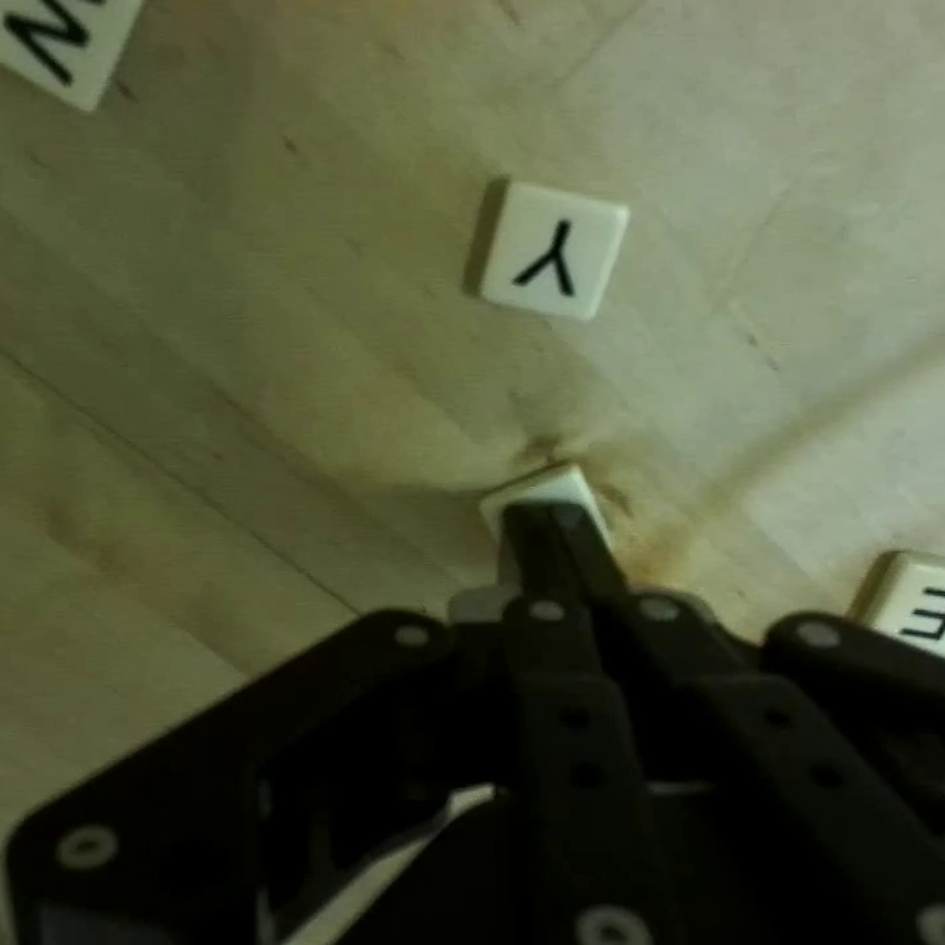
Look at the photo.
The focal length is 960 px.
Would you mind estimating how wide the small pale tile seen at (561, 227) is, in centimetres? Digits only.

2

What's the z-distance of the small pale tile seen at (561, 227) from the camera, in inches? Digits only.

6

